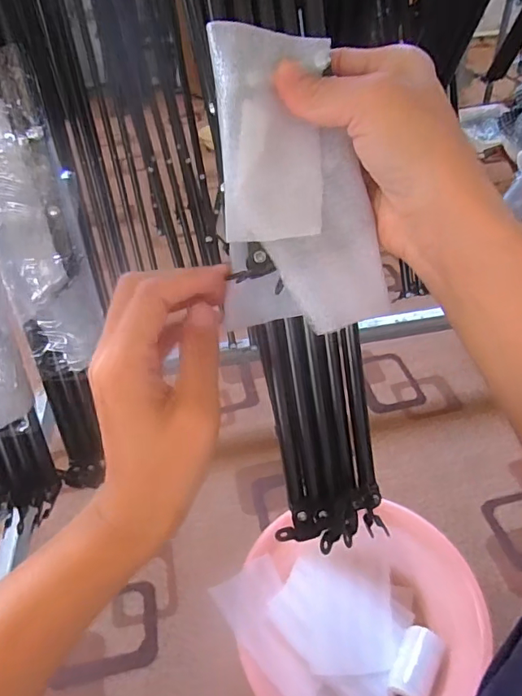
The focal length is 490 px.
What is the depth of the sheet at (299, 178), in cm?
22.1
